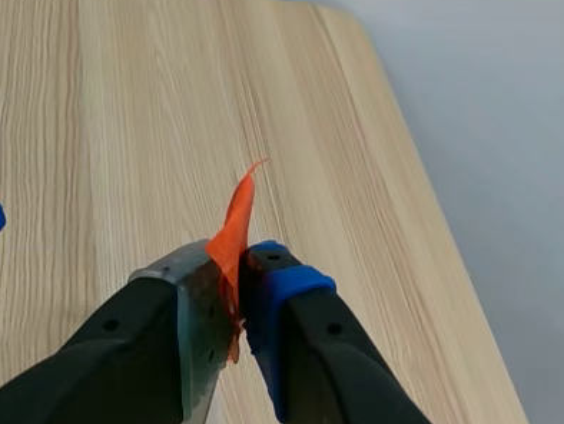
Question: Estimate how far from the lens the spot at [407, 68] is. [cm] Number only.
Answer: 83.8

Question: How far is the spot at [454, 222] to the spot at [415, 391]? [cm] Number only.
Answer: 54.1

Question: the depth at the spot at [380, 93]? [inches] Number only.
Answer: 29.2

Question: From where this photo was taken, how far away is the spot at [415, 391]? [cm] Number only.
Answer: 50.1

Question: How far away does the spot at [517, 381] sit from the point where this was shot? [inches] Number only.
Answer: 47.2

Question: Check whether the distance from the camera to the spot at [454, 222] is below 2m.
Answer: yes

